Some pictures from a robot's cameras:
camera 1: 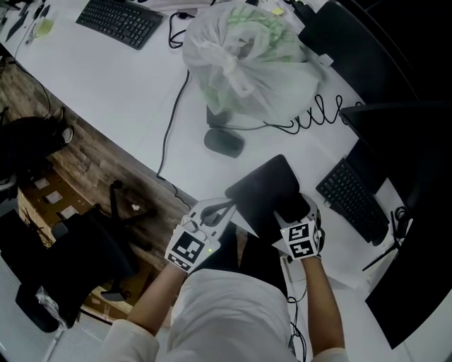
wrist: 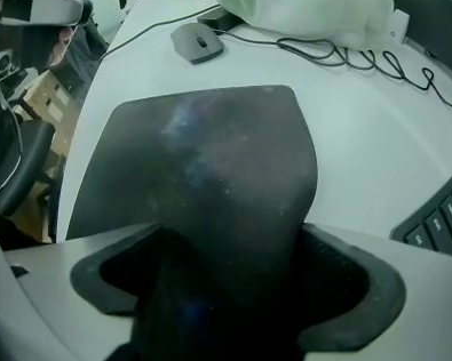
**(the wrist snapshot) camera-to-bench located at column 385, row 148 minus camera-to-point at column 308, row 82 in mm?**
About -41mm.

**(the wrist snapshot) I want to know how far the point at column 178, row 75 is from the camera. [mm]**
About 194mm.

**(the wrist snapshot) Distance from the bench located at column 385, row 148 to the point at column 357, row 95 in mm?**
About 69mm.

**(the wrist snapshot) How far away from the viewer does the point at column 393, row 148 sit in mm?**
About 115mm.

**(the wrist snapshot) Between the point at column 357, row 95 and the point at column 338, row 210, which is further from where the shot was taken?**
The point at column 357, row 95.

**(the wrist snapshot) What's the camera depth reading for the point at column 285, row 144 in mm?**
About 132mm.

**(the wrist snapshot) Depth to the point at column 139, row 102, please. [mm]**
About 180mm.

